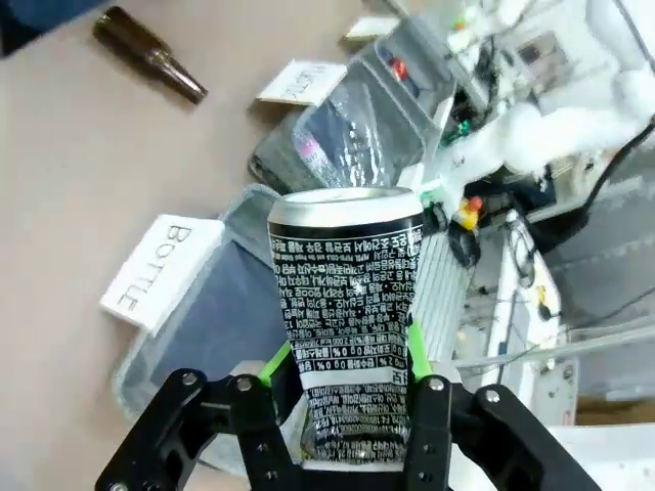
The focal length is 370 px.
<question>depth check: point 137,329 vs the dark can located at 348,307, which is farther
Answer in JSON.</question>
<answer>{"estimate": "point 137,329"}</answer>
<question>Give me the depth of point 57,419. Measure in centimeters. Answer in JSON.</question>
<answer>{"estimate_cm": 27.4}</answer>
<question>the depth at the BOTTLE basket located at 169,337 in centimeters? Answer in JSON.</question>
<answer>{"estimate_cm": 38.3}</answer>
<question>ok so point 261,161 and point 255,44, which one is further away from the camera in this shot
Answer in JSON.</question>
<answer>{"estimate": "point 255,44"}</answer>
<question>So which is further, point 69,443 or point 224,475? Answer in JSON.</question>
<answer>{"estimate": "point 224,475"}</answer>
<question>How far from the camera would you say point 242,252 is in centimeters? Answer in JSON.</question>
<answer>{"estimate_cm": 48.2}</answer>
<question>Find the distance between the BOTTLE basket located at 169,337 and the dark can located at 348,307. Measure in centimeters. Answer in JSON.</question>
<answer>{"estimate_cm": 33.3}</answer>
